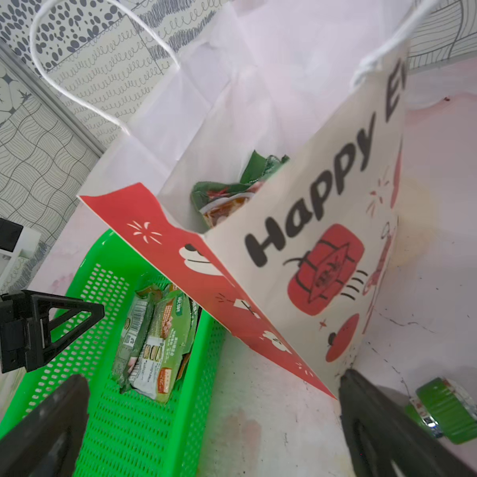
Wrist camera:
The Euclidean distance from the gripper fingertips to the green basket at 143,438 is 31.3 centimetres.
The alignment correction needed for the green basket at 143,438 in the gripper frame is 8.5 centimetres left and 27.3 centimetres down.
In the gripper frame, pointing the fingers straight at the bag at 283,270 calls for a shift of 2.8 centimetres right and 2.9 centimetres up.
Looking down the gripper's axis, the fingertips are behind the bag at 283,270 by 2.5 centimetres.
